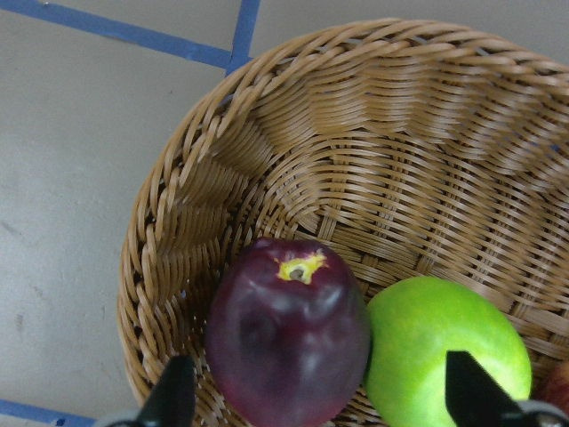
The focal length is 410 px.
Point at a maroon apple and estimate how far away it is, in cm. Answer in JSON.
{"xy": [287, 331], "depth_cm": 16.7}
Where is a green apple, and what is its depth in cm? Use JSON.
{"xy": [425, 316], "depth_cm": 18.4}
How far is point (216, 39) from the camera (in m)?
0.230
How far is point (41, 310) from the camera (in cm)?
24.8
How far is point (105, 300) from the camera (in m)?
0.248
